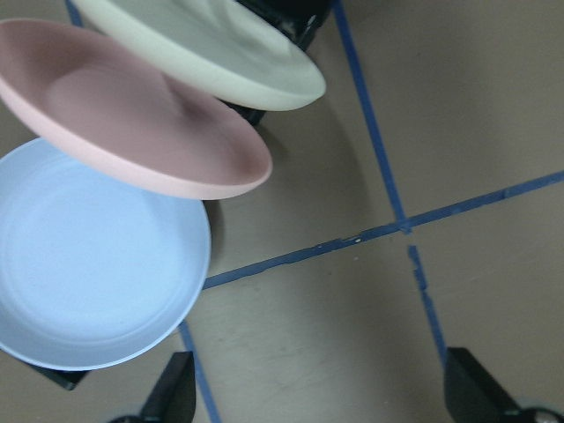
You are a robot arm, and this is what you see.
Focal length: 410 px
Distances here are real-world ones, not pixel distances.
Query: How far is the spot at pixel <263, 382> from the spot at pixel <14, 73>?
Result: 32.4 centimeters
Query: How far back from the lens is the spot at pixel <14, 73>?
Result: 21.7 centimeters
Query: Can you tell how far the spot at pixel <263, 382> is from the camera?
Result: 39.5 centimeters
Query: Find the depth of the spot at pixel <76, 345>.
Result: 35.6 centimeters
